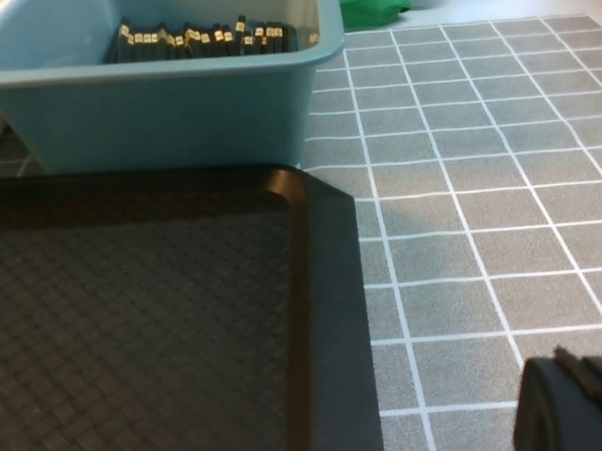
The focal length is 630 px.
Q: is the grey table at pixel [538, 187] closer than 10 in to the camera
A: nope
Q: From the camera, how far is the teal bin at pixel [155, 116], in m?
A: Its depth is about 0.386 m.
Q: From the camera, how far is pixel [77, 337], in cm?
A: Depth: 32.4 cm.
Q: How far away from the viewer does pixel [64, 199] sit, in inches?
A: The depth is 16.5 in.
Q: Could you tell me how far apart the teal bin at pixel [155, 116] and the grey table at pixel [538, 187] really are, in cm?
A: Close to 24.3 cm.
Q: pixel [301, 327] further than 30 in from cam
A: nope
